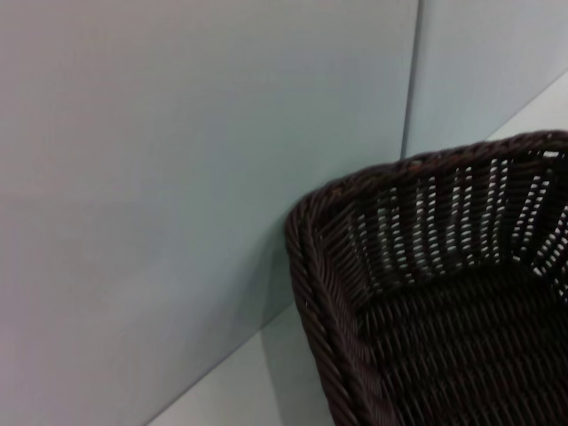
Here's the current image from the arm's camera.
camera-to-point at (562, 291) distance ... 0.47 metres.
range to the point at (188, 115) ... 0.24 metres.
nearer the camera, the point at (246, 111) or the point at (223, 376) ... The point at (246, 111).
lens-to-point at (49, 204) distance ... 0.21 metres.
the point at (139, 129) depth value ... 0.22 metres.
